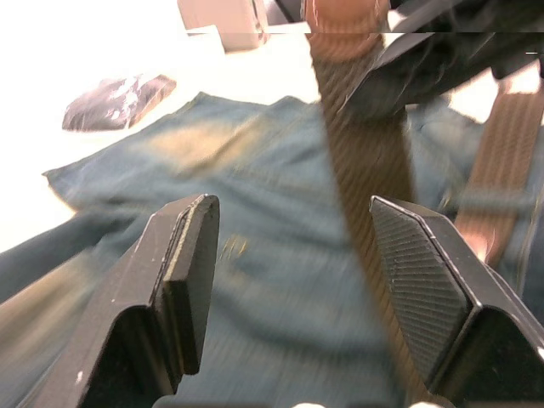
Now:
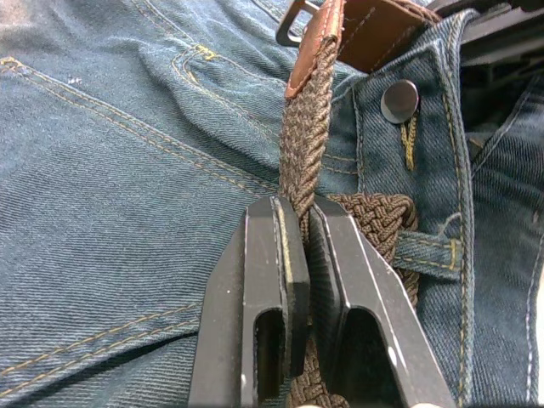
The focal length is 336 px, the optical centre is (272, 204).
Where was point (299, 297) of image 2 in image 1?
on the gripper
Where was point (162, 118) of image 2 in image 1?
[225, 326]
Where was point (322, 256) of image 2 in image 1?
on the gripper
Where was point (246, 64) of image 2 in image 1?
[268, 241]
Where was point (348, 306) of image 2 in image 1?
on the gripper
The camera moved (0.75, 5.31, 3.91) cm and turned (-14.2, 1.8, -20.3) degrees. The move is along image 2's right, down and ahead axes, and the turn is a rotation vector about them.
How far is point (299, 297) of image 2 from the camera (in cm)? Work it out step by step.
In image 1: it moves with the camera, so can't triangulate
Depth ~ 6.3 cm
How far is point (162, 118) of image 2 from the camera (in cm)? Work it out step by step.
In image 1: (225, 326)
Lens distortion: small
With the camera's turn undone = (225, 326) rotated by (14.2, -1.8, 20.3) degrees = (193, 216)
Shift in y = 216 - 118 = 98 px
Pixels from centre = 216 - 204 = 12 px
Depth = (focal length * move down - pixels from centre * move ahead) / shift = (336 * 5.31 - 12 * 3.91) / 98 = (1784.16 - 46.92) / 98 = 1737.24 / 98 = 17.7 cm
